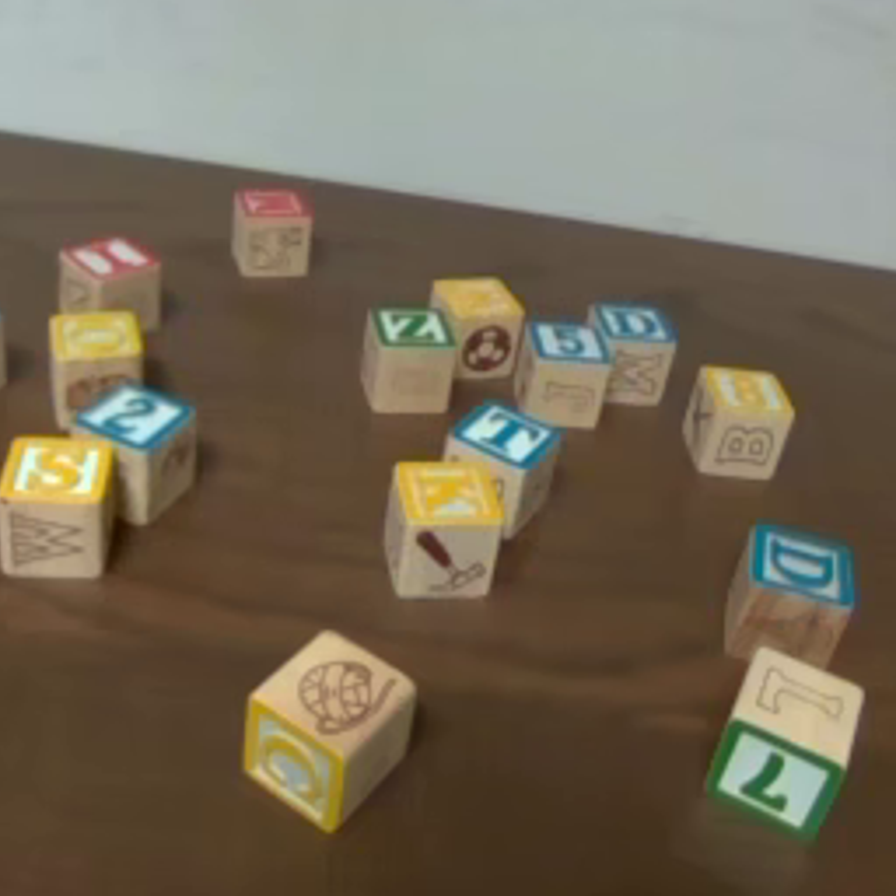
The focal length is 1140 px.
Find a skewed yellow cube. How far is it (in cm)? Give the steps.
Pixel: (337, 698)
Opposite edges: (278, 793), (375, 660)
Apparent size = √((375 - 278)² + (793 - 660)²) = 165 px
Actual size ≈ 4.0 cm
Depth = focal length · actual size / apparent size = 1140 · 4.0 / 165 = 27.6 cm
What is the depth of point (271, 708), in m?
0.269
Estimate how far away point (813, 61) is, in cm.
57.2
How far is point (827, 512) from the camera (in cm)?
41.7
